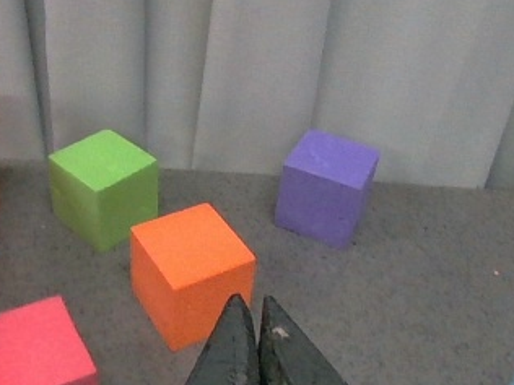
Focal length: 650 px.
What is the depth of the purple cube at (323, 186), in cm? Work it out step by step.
True size ≈ 8.5 cm
Opposite edges: (306, 235), (341, 137)
Size in the image = √((341 - 306)² + (235 - 137)²) = 104 px
Distance = focal length × true size / size in the image = 650 × 8.5 / 104 = 53.1 cm
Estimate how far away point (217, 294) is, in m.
0.41
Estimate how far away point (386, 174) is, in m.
0.59
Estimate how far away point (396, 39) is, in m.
0.52
